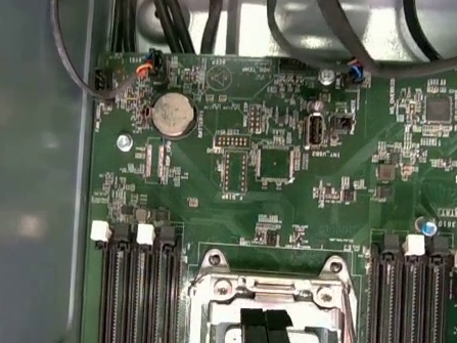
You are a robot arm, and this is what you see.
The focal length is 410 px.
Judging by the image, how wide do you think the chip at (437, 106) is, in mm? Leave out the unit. 12
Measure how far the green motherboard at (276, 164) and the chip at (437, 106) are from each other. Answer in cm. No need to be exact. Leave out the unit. 8
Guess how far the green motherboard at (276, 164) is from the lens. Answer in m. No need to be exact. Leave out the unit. 0.19
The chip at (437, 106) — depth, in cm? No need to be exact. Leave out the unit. 19
